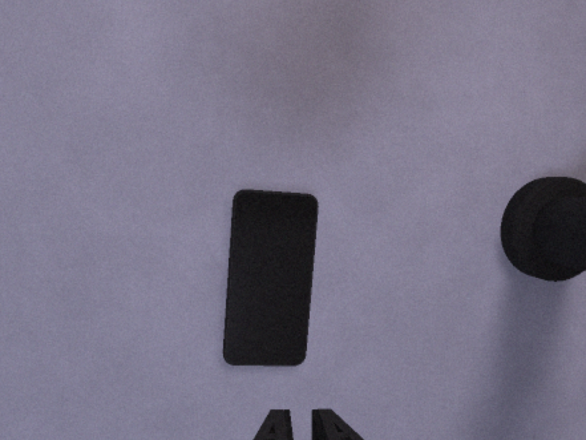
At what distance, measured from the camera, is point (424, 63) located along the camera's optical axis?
0.43m

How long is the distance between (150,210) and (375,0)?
0.24m

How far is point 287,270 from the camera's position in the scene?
41.0cm

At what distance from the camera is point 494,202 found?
1.483 feet

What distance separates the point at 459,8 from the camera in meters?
0.43

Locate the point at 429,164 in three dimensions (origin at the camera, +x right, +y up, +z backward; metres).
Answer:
(0.114, 0.046, -0.437)

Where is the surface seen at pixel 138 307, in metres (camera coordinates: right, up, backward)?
(-0.121, -0.069, -0.396)

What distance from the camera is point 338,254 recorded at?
16.79 inches

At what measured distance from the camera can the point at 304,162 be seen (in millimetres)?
414

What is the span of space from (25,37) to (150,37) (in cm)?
8.7

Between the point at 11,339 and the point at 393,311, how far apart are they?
0.31 m

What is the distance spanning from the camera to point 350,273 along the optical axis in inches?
16.93

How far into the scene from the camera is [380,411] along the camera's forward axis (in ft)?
1.47
